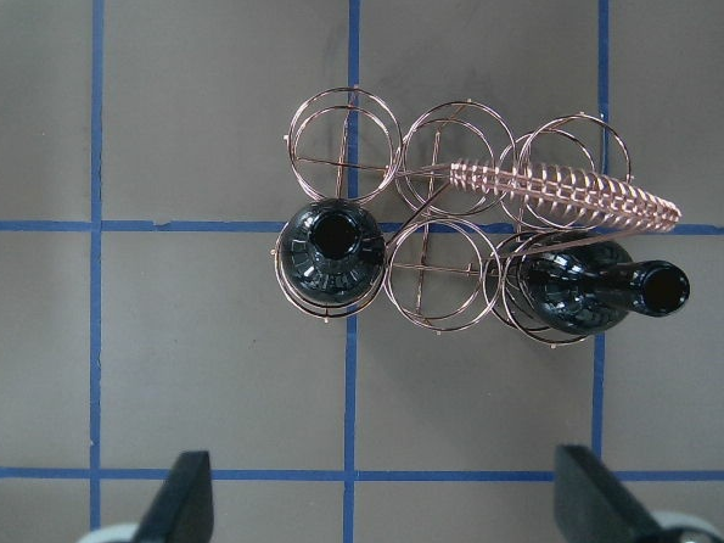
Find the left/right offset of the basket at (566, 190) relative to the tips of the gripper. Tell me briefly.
Roughly 8 cm right.
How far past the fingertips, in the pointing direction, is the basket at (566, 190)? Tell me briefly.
Around 6 cm forward.
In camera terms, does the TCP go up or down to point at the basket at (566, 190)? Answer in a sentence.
Shift up.
